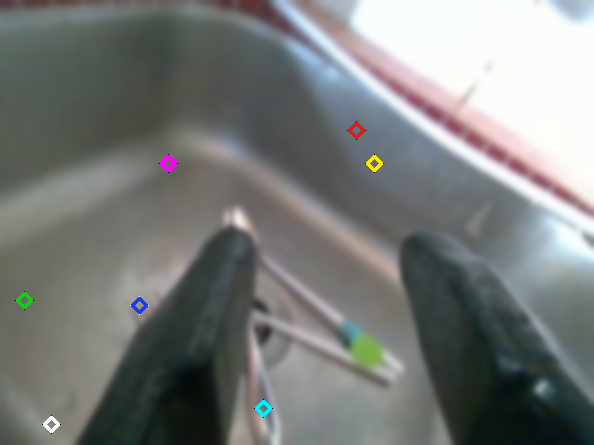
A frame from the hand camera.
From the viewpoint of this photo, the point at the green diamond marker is 252 millimetres away.
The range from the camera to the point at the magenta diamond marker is 370 millimetres.
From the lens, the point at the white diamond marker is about 222 millimetres away.
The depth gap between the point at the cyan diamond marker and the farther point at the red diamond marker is 61 millimetres.
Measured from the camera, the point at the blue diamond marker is 279 millimetres away.
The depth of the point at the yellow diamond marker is 328 millimetres.
